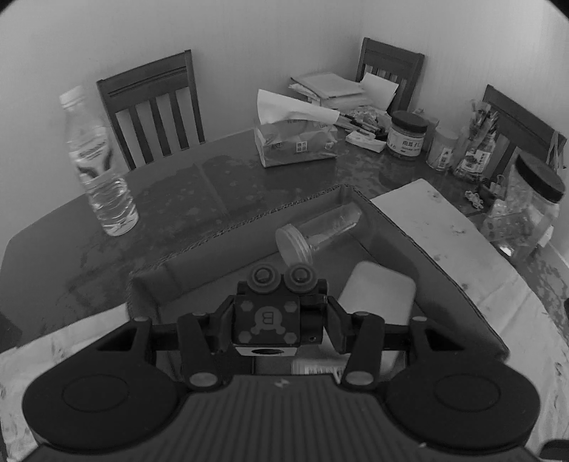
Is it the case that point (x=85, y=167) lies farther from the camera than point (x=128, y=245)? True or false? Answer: False.
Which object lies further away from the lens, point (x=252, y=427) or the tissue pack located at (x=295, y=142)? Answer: The tissue pack located at (x=295, y=142).
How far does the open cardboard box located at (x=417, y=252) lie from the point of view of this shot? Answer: 22.0 cm.
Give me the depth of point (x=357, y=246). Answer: 30.2 cm.
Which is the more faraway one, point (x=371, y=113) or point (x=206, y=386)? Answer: Point (x=371, y=113).
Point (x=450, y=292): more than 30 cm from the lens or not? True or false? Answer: False.
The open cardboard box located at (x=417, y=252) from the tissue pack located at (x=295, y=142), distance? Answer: 27.0 cm.
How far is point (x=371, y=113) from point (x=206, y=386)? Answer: 64.7 cm.
